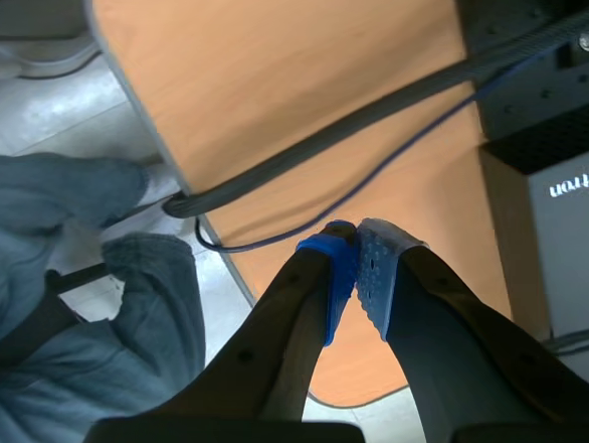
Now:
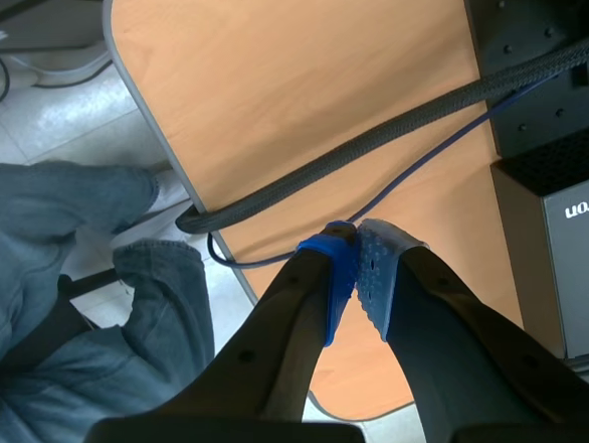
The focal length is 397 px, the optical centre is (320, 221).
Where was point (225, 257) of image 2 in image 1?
[212, 241]
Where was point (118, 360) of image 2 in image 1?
[107, 353]
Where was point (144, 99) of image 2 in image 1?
[127, 79]
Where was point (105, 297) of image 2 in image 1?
[94, 292]
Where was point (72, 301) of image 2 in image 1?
[61, 296]
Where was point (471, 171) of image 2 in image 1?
[458, 154]
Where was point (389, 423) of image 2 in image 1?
[382, 415]
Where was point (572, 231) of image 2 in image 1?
[557, 210]
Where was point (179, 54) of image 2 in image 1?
[163, 33]
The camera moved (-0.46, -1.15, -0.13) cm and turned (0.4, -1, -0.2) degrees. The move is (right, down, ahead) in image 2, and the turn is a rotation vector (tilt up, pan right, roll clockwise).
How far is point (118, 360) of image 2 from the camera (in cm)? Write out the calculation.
Same point in image 1: (107, 353)
Lens distortion: small
Without the rotation = (107, 353) rotated by (-0.4, 1, 0.2) degrees = (115, 354)
Shift in y = 354 - 360 = -6 px, too small to triangulate
Depth by eye ≈ 72.6 cm
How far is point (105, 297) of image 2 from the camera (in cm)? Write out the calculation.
Same point in image 1: (94, 292)
Lens distortion: small
Without the rotation = (94, 292) rotated by (-0.4, 1, 0.2) degrees = (103, 293)
Shift in y = 293 - 297 = -4 px, too small to triangulate
Depth by eye ≈ 111.4 cm
